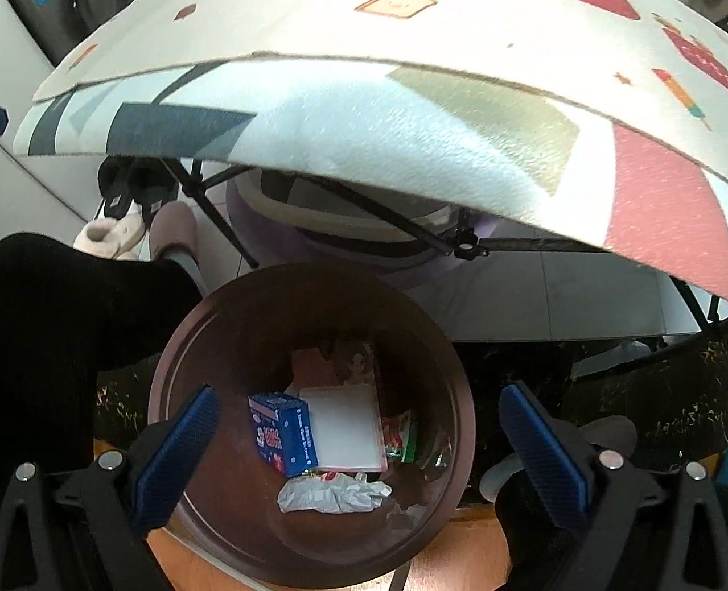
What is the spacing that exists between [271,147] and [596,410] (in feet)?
2.201

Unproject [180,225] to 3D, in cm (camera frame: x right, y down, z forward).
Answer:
(-37.4, -14.2, 63.5)

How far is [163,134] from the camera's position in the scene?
5.85 inches

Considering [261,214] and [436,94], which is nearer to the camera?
[436,94]

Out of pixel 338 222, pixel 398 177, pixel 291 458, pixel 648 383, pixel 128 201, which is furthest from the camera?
pixel 128 201

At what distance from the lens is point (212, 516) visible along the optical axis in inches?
9.04

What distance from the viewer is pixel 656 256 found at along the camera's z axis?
10.0 centimetres

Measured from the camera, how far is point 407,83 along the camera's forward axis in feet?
0.425

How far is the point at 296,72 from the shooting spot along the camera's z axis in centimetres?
14.1

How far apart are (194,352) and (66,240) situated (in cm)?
79.4

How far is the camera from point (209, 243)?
2.297ft

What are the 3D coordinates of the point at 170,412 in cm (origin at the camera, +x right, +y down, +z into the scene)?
(-16.5, 10.1, 25.6)

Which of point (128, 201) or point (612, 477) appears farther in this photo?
point (128, 201)

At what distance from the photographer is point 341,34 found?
0.487 feet

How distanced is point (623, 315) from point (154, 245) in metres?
0.967

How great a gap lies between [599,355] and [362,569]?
603mm

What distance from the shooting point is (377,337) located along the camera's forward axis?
13.62 inches

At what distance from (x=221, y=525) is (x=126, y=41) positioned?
44.7 cm

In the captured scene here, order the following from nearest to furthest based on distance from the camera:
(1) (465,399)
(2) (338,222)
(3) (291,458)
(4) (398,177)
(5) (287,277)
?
(4) (398,177), (1) (465,399), (5) (287,277), (3) (291,458), (2) (338,222)

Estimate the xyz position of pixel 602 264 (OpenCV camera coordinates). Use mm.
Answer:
(498, -62, 608)

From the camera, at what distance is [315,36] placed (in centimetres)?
15.1

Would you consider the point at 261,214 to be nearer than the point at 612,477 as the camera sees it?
No

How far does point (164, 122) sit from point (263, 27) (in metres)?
0.088
